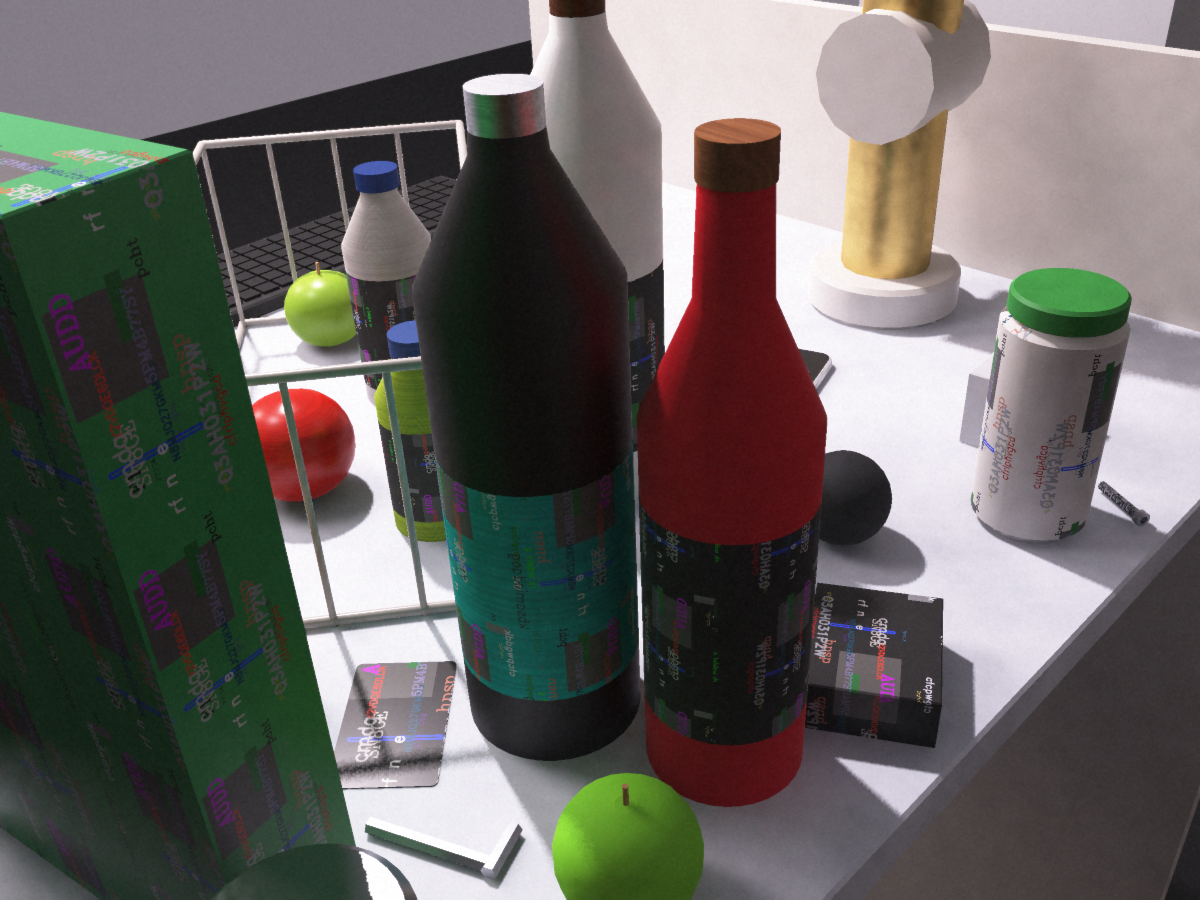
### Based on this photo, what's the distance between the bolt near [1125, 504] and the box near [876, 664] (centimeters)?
24.6 centimetres

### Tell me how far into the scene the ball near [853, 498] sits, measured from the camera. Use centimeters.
65.0 centimetres

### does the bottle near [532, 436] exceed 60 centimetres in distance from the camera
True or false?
false

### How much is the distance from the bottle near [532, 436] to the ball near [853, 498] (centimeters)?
26.3 centimetres

